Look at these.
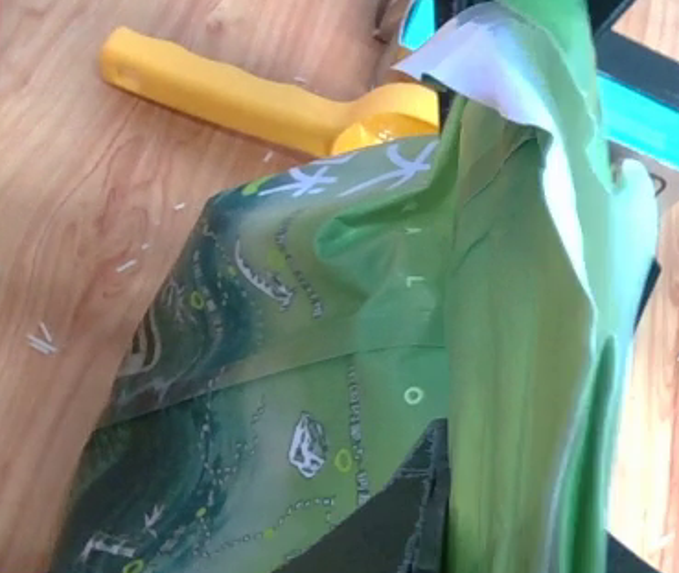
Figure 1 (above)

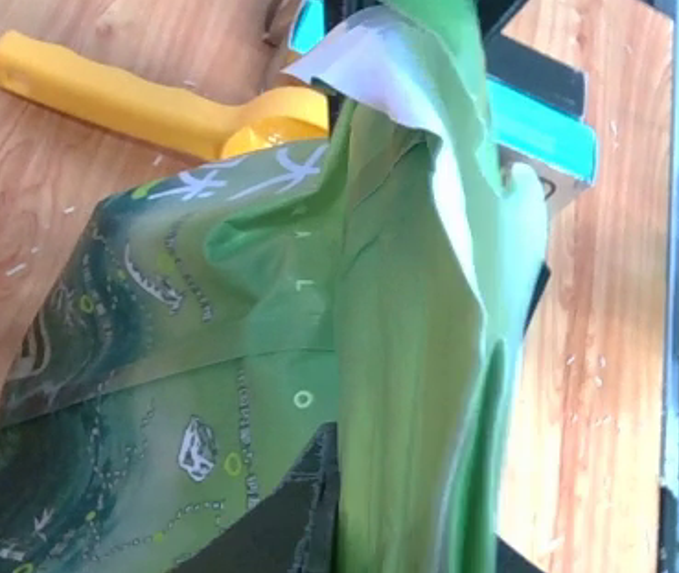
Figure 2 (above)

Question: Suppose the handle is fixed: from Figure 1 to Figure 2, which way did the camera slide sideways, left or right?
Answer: right

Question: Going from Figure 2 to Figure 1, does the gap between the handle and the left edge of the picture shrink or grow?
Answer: grow

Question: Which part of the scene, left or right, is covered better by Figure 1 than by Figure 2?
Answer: left

